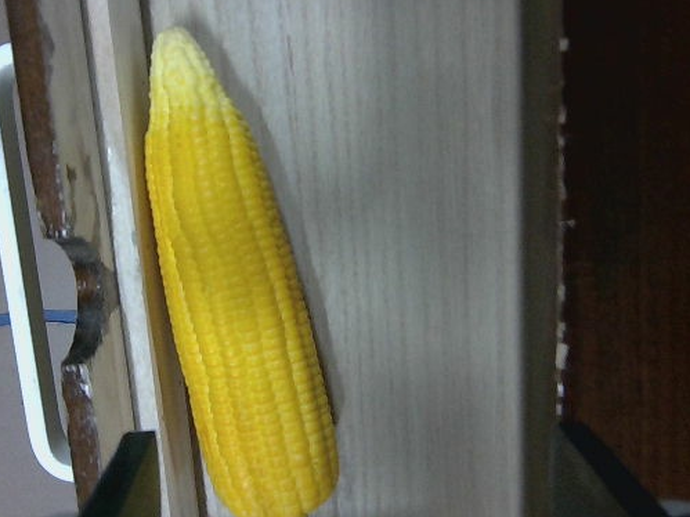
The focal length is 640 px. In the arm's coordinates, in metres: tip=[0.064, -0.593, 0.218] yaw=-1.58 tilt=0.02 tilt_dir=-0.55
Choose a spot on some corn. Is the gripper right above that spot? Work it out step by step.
Corn: at (234, 349)
Going straight down, the gripper lands at: (341, 395)
Gap right in the picture: about -0.029 m
Gap up in the picture: about 0.020 m
Picture right, in the arm's axes = (cos(yaw), sin(yaw)) = (cos(-1.58), sin(-1.58)) = (-0.009, -1.000)
Picture up, in the arm's axes = (-sin(yaw), cos(yaw)) = (1.000, -0.009)
Move = gap right * picture right + gap up * picture up = -0.029 * (-0.009, -1.000) + 0.020 * (1.000, -0.009) = (0.020, 0.029) m
Goal = tip + move = (0.064, -0.593) + (0.020, 0.029) = (0.084, -0.564) m
Length of the move = sqrt(0.020^2 + 0.029^2) = 0.035 m
Lined up (within 0.02 m)? 0.035 >= 0.02, so no
